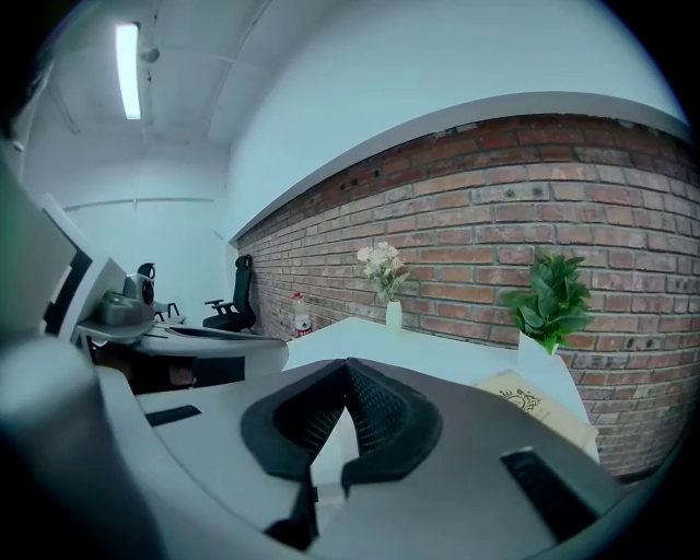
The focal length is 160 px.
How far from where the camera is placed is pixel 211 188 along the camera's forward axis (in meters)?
1.987

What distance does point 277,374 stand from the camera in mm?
80

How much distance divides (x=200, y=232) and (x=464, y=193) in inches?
119.20

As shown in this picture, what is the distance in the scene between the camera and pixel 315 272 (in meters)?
0.933

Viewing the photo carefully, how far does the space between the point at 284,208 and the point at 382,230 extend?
2.755ft

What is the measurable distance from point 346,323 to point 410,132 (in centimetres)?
74.1

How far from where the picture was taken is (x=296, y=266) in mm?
1066

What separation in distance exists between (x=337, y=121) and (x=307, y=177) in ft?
0.911

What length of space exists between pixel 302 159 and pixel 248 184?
0.964 m

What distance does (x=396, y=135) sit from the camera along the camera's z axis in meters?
0.421

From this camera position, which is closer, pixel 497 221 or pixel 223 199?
pixel 497 221

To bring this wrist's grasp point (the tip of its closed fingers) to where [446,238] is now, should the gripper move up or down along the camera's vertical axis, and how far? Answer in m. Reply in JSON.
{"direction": "up", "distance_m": 0.169}

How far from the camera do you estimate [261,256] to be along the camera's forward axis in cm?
152.6

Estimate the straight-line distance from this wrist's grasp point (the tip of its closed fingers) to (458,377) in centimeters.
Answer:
36.8

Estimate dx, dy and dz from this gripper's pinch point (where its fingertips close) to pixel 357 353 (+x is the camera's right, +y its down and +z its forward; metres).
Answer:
(0.032, 0.172, 0.349)

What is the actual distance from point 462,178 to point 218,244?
9.659ft

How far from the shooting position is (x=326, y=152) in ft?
1.896

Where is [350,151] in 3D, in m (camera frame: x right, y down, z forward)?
(0.008, -0.451, 0.515)

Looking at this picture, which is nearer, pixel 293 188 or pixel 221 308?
pixel 293 188

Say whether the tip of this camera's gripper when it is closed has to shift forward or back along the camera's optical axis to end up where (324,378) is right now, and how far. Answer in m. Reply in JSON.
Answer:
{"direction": "back", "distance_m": 0.025}

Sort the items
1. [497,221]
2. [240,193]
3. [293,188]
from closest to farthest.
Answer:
[497,221] < [293,188] < [240,193]

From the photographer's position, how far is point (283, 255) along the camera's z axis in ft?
3.895

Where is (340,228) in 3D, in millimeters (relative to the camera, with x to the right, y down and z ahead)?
(-36, -229, 763)

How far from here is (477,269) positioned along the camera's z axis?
409 millimetres

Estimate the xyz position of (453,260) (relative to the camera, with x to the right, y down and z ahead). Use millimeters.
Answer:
(320, -48, 455)

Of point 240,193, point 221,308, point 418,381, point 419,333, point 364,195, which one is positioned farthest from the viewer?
point 221,308

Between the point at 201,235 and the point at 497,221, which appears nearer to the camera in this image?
the point at 497,221
